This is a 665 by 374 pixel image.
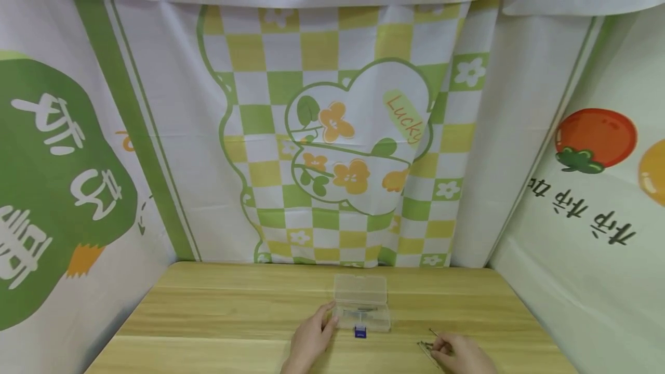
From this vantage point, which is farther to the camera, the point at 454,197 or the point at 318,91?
the point at 454,197

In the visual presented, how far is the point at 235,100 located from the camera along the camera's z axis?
1.759 ft

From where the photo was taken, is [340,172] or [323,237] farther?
[323,237]

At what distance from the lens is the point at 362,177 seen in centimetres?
56.6

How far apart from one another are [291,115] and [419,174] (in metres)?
0.335

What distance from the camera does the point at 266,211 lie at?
2.185 feet

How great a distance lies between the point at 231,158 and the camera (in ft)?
1.916

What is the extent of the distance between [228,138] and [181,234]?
1.287 feet

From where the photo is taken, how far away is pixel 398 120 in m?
0.502

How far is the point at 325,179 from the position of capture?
0.599 m

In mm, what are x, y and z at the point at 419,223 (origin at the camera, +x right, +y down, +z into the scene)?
(248, 111, 682)

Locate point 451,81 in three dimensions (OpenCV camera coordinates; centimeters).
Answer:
(24.0, -22.9, 49.0)

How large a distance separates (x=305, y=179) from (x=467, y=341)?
1.651 ft

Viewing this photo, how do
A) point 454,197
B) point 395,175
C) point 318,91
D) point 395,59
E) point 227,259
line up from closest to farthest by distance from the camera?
point 395,59 → point 318,91 → point 395,175 → point 454,197 → point 227,259

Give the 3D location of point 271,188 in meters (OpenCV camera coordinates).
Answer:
(-0.144, 0.006, 0.631)

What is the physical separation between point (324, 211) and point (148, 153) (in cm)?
45.6

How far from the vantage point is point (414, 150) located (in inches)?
21.21

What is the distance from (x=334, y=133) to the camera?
53.5cm

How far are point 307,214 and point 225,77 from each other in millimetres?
399

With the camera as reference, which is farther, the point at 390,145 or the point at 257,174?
the point at 257,174

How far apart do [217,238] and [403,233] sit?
54.5 centimetres

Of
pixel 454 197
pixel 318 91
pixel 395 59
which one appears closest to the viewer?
pixel 395 59

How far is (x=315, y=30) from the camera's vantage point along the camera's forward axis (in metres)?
0.456
